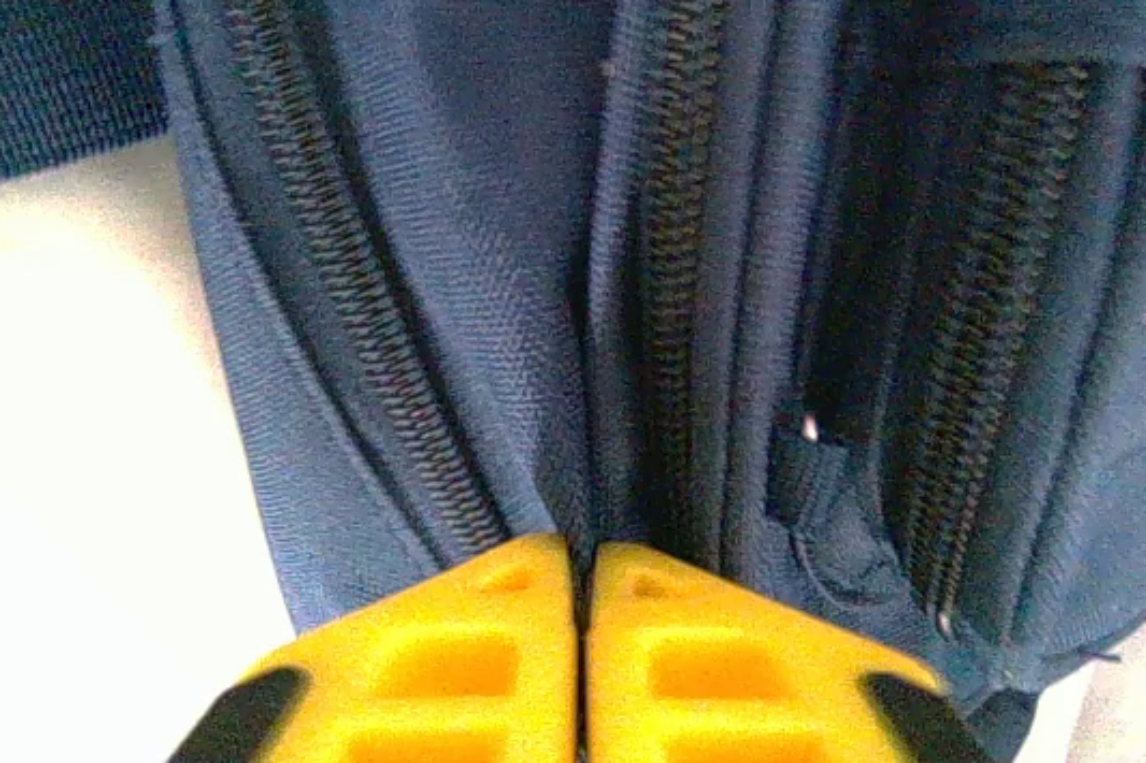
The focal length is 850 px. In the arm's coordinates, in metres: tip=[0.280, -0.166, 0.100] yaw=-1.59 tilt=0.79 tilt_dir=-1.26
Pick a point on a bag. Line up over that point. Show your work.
Bag: at (699, 142)
Where the gripper would land: (467, 510)
Offset right in the picture ≈ 0.010 m
Offset up in the picture ≈ 0.048 m
Picture right, in the arm's axes = (cos(yaw), sin(yaw)) = (cos(-1.59), sin(-1.59)) = (-0.019, -1.000)
Picture up, in the arm's axes = (-sin(yaw), cos(yaw)) = (1.000, -0.019)
Move = offset right × picture right + offset up × picture up = 0.010 × (-0.019, -1.000) + 0.048 × (1.000, -0.019) = (0.048, -0.011) m
Goal = tip + move = (0.280, -0.166) + (0.048, -0.011) = (0.328, -0.177) m
Length of the move = √(0.048² + (-0.011)²) = 0.049 m
Already lined up (within 0.02 m)? 0.049 ≥ 0.02, so no
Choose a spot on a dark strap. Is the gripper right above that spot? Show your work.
Dark strap: at (35, 74)
Where the gripper would land: (467, 510)
Offset right in the picture ≈ -0.032 m
Offset up in the picture ≈ 0.055 m
Picture right, in the arm's axes = (cos(yaw), sin(yaw)) = (cos(-1.59), sin(-1.59)) = (-0.019, -1.000)
Picture up, in the arm's axes = (-sin(yaw), cos(yaw)) = (1.000, -0.019)
Move = offset right × picture right + offset up × picture up = -0.032 × (-0.019, -1.000) + 0.055 × (1.000, -0.019) = (0.056, 0.031) m
Goal = tip + move = (0.280, -0.166) + (0.056, 0.031) = (0.336, -0.135) m
Length of the move = √(0.056² + 0.031²) = 0.064 m
Lined up (within 0.02 m)? 0.064 ≥ 0.02, so no
